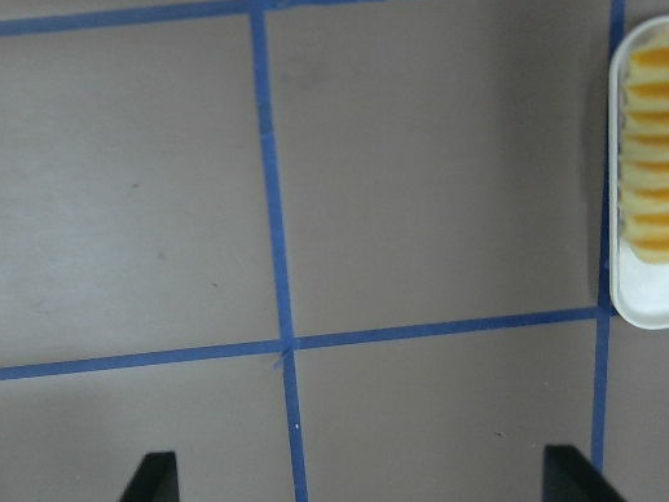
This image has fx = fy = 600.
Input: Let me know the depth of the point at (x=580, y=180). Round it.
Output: Roughly 43 centimeters.
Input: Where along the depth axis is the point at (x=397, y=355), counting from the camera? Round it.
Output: 46 centimeters.
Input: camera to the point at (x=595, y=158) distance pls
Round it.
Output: Somewhere near 43 centimeters.
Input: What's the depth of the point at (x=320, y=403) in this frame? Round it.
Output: I'd say 46 centimeters.
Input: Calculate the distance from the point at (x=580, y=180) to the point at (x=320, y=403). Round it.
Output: About 25 centimeters.
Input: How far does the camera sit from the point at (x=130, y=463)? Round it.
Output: It's roughly 47 centimeters from the lens.
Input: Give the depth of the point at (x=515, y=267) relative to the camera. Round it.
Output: Around 45 centimeters.
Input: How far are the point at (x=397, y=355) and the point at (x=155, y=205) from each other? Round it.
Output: Best guess: 21 centimeters.
